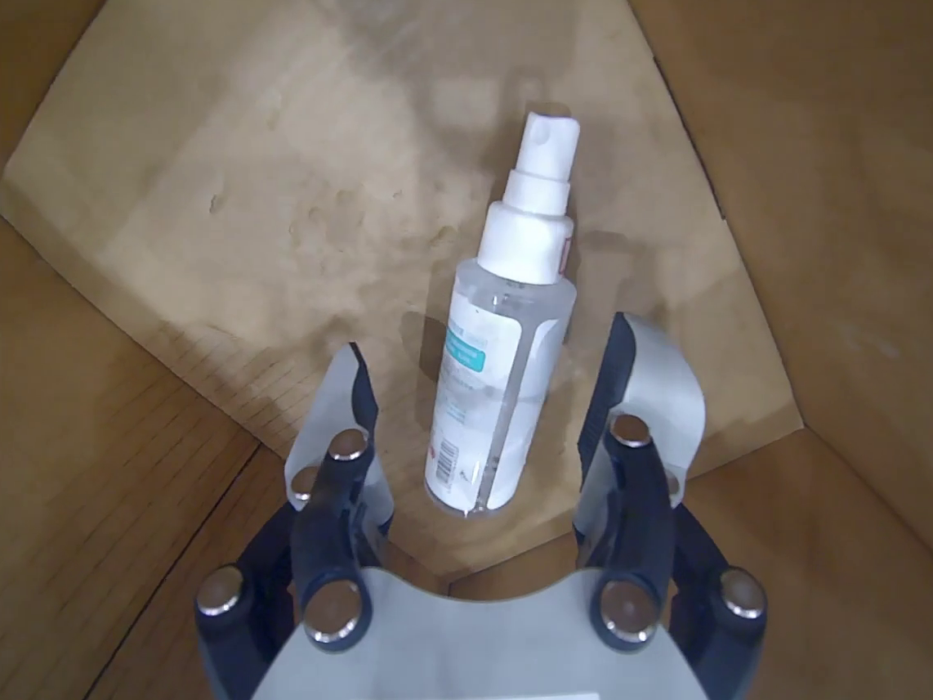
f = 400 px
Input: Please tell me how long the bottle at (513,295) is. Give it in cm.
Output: 13
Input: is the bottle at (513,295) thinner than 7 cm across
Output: yes
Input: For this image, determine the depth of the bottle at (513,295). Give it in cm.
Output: 11
